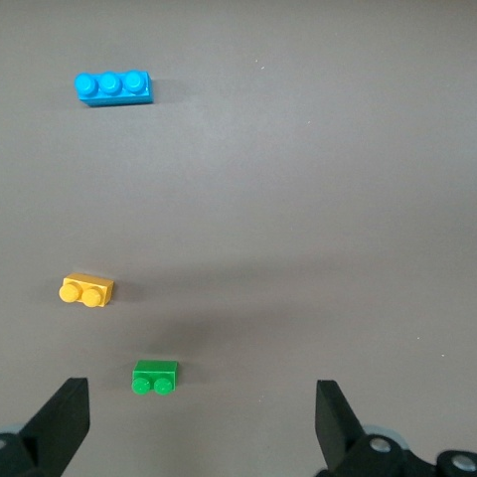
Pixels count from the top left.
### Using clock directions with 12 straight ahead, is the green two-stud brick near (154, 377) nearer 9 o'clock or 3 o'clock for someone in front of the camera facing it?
3 o'clock

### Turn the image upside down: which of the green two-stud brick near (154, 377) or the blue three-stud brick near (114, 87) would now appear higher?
the green two-stud brick

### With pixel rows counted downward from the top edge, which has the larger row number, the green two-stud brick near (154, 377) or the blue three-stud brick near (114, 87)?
the green two-stud brick

